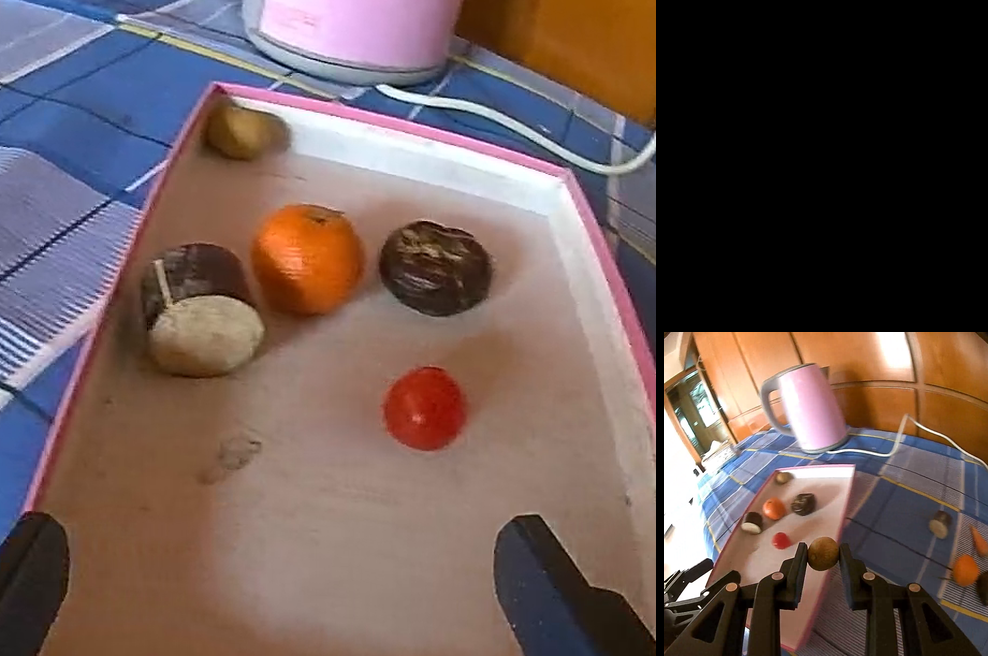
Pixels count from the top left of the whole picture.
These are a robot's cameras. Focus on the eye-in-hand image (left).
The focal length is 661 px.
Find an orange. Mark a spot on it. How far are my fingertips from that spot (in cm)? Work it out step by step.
Where the fingertips would meet: at (277, 511), depth ≈ 13.1 cm
Orange: at (307, 259), depth ≈ 21.6 cm
Forward = object depth - fingertip depth = 21.6 - 13.1 = 8.5 cm
Right of the fingertips ≈ 1.0 cm
Down from the fingertips ≈ -6.1 cm
Straight-line distance = sqrt(forward^2 + right^2 + down^2) = sqrt(8.5^2 + 1.0^2 + (-6.1)^2) = 10.5 cm
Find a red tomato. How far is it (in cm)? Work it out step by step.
Pixel: (425, 409)
Opposite edges: (397, 379), (451, 443)
Size in the image = sqrt((451 - 397)^2 + (443 - 379)^2) = 84 px
Physical size ≈ 2.6 cm
Depth = focal length * physical size / size in the image = 661 * 2.6 / 84 = 20.5 cm
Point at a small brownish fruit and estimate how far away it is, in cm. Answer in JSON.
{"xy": [245, 130], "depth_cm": 28.7}
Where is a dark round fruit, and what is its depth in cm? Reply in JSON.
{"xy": [436, 266], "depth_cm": 23.8}
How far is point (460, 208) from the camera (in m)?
0.306
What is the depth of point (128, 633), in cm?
14.9
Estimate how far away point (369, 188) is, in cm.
30.5
